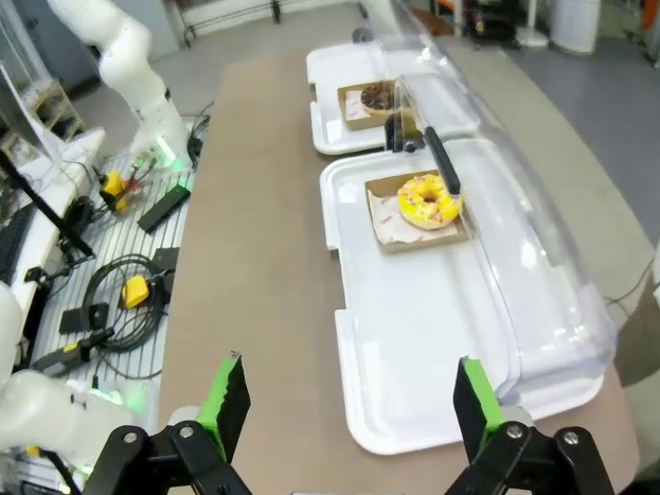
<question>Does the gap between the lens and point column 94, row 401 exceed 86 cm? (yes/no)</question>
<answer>No.</answer>
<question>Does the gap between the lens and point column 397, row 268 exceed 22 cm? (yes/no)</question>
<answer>Yes.</answer>
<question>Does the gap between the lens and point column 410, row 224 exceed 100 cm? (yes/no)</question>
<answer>No.</answer>
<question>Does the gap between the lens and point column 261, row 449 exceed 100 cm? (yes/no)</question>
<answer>No.</answer>
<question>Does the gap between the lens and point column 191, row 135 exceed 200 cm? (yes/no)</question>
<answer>No.</answer>
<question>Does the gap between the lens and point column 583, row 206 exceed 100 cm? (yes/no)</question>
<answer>Yes.</answer>
